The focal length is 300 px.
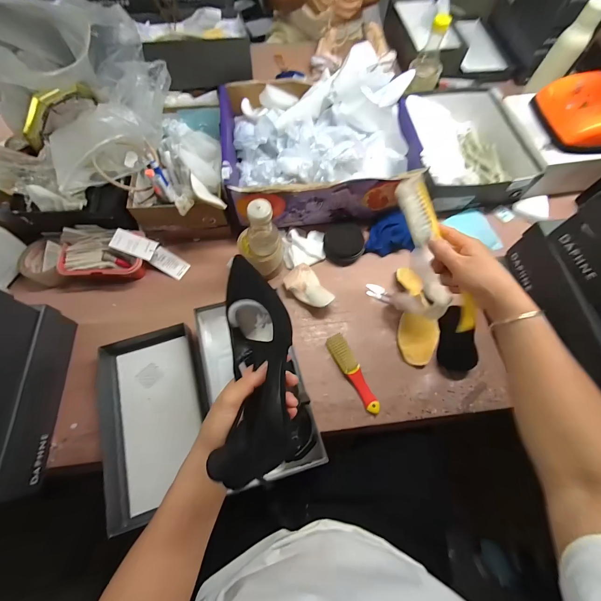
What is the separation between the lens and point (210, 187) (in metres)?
0.618

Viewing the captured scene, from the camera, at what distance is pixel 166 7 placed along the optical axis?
2.231 ft

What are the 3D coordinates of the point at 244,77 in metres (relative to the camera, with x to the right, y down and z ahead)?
(-0.134, -0.530, 0.706)

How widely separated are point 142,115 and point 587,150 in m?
0.937

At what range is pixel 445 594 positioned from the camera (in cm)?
24.3

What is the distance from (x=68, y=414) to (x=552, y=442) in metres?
0.714

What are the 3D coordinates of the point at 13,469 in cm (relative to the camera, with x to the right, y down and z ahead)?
(-42.9, 25.2, 44.3)

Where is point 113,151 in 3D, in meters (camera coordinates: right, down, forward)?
(-0.370, -0.295, 0.589)

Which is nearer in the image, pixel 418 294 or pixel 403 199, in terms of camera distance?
pixel 403 199

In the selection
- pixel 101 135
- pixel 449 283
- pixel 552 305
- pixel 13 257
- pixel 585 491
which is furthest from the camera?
pixel 13 257

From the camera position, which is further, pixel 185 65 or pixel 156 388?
pixel 185 65

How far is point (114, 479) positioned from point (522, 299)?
640mm

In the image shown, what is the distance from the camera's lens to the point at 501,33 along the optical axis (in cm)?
93.1

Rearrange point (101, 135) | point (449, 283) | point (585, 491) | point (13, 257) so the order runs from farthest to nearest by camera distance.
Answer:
point (13, 257) → point (101, 135) → point (449, 283) → point (585, 491)

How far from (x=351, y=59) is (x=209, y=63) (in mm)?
325

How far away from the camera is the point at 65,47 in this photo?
57.0 cm

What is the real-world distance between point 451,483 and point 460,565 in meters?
0.242

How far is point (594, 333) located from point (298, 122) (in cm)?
63.3

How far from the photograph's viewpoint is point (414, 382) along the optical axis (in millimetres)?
569

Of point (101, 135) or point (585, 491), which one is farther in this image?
point (101, 135)

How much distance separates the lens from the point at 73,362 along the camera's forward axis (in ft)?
1.857

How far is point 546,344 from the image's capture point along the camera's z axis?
0.317m

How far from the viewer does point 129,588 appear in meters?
0.279
